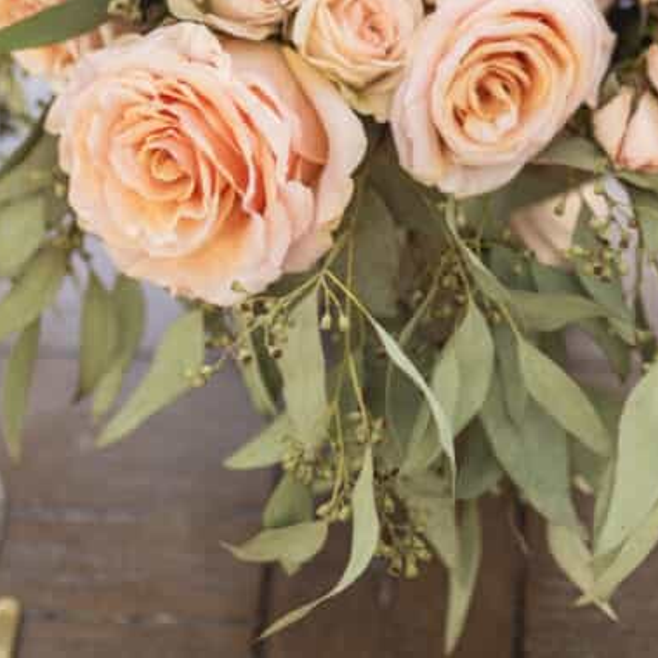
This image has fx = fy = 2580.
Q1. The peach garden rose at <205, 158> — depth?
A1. 67.2 centimeters

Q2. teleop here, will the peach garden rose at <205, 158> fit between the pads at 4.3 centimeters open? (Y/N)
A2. N

